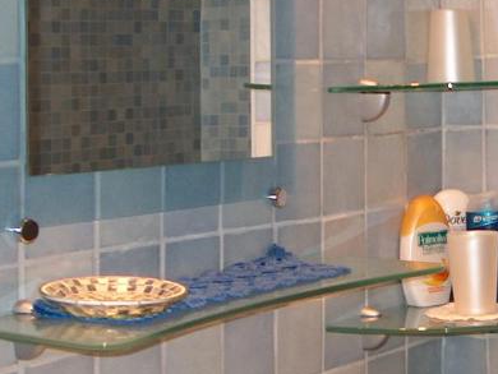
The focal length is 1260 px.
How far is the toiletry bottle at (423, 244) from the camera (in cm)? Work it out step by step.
Opposite edges: (423, 195), (424, 308)
Actual size ≈ 15.7 cm
Apparent size = √((424 − 423)² + (308 − 195)²) = 113 px
Distance = focal length × actual size / apparent size = 1260 × 15.7 / 113 = 175.1 cm
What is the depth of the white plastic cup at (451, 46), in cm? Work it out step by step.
Opposite edges: (451, 9), (451, 85)
Actual size ≈ 10.7 cm
Apparent size = 85 − 9 = 76 px
Distance = focal length × actual size / apparent size = 1260 × 10.7 / 76 = 177.4 cm
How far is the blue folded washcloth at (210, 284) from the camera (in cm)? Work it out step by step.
Opposite edges: (33, 312), (350, 270)
Actual size ≈ 36.5 cm
Apparent size = √((350 − 33)² + (312 − 270)²) = 320 px
Distance = focal length × actual size / apparent size = 1260 × 36.5 / 320 = 143.7 cm
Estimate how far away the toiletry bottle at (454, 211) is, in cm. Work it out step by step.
Opposite edges: (452, 188), (453, 229)
Actual size ≈ 5.9 cm
Apparent size = √((453 − 452)² + (229 − 188)²) = 41 px
Distance = focal length × actual size / apparent size = 1260 × 5.9 / 41 = 181.3 cm
